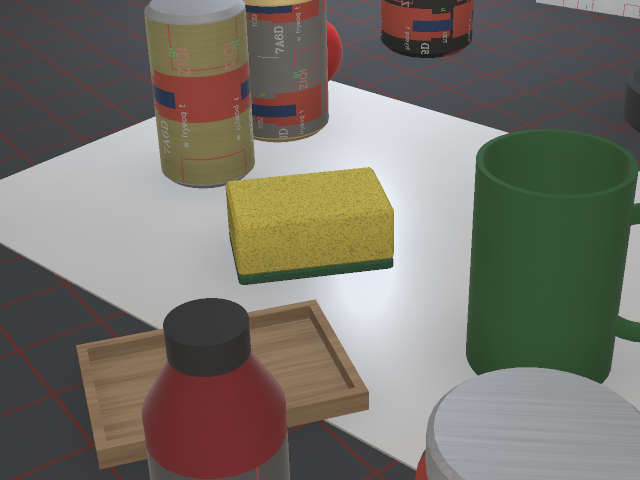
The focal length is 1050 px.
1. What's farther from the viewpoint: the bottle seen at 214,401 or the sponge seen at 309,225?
sponge
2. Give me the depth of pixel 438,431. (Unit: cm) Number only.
29.7
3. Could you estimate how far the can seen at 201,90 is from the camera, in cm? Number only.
68.3
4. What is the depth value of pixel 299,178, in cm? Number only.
64.3
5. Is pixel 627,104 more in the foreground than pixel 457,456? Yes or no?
No
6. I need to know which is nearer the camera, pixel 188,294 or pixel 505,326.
pixel 505,326
